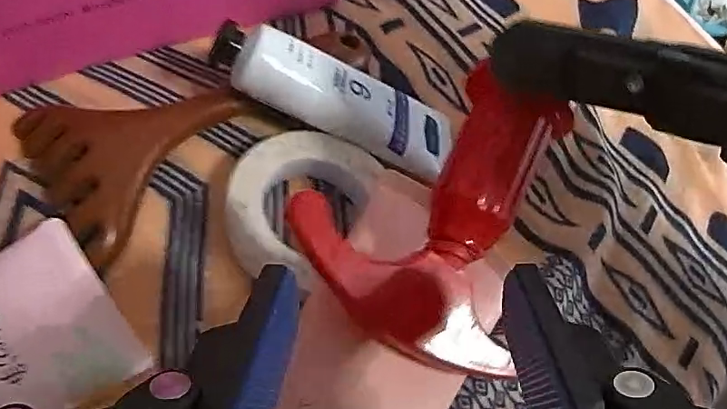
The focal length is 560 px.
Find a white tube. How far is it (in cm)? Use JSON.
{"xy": [289, 75], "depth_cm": 18.0}
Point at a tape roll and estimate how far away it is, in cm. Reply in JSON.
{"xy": [295, 154], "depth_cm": 18.6}
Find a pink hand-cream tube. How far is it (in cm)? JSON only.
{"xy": [33, 330], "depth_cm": 11.6}
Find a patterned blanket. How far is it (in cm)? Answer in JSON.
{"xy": [668, 248], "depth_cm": 23.0}
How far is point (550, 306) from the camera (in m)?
0.096
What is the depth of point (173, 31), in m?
0.206
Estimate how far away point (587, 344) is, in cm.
8.6
